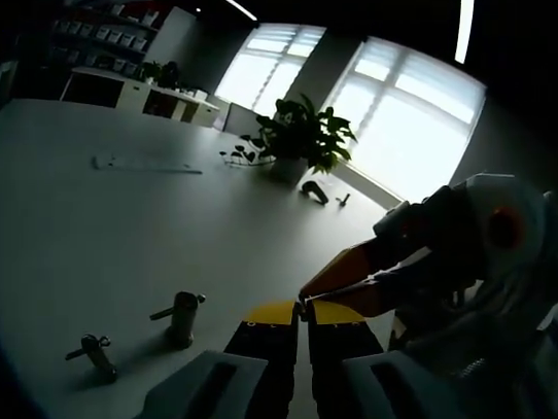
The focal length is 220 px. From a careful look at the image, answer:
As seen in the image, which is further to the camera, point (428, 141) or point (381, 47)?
point (381, 47)

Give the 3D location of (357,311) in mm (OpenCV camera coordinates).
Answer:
(48, 64, 119)

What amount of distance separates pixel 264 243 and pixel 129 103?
272.0cm

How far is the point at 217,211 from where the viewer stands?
1.397 ft

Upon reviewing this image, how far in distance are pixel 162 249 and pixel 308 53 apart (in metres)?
3.46

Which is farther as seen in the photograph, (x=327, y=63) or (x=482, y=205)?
(x=327, y=63)

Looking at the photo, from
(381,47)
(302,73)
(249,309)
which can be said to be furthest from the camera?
(302,73)

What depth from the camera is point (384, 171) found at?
221.2 cm

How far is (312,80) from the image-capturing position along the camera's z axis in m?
2.54

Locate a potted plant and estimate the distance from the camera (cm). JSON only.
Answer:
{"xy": [301, 140], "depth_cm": 79.8}

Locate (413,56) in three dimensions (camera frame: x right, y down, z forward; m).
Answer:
(1.638, -1.948, 1.836)

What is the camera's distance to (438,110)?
1.79 meters

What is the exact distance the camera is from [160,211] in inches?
12.86

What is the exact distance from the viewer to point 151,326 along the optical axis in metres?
0.16

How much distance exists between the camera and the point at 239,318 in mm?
229

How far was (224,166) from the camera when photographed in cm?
69.4

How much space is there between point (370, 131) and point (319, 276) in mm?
2563

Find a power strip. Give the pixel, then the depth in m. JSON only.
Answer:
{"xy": [148, 164], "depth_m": 0.439}

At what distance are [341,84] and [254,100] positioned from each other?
1466 mm
